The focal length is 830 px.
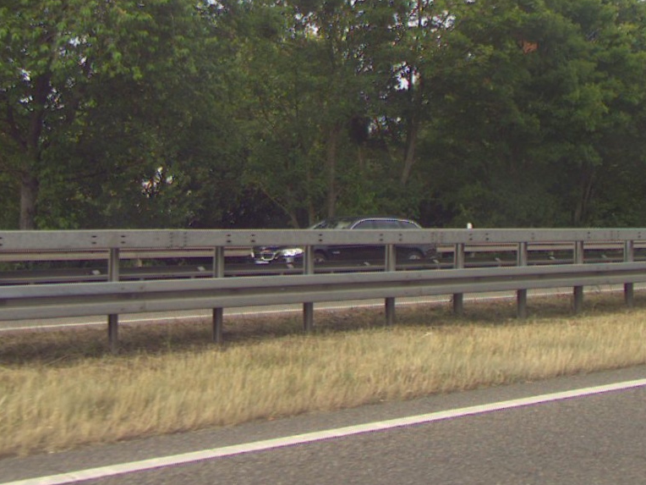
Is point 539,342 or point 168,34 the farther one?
point 168,34

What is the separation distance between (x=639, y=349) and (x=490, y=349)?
163 centimetres

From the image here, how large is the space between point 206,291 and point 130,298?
0.96 m

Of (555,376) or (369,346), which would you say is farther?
(369,346)

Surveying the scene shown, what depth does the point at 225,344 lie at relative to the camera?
8472 mm

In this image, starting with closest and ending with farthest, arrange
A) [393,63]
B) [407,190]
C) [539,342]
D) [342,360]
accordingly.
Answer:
[342,360], [539,342], [393,63], [407,190]

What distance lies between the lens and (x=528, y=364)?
25.8 feet

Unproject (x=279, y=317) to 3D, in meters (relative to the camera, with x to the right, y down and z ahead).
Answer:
(-0.57, 0.88, 10.40)

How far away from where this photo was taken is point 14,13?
1690 cm

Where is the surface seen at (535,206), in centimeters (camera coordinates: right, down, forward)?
(775, -133, 3385)

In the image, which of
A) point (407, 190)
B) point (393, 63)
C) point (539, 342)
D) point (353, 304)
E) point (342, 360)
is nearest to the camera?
point (342, 360)

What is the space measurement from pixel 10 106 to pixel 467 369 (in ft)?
54.1

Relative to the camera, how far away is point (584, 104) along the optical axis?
30.5m

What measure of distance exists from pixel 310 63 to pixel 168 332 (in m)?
21.9

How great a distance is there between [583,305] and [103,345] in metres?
8.18

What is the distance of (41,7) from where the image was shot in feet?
58.3

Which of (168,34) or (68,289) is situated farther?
(168,34)

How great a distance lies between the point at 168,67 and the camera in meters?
18.4

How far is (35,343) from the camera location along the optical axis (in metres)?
8.17

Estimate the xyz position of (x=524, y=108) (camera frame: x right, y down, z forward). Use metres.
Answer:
(6.69, -4.46, 30.50)

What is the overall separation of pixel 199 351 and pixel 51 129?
13.3 meters

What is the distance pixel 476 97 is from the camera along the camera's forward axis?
107ft

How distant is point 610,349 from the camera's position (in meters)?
8.75
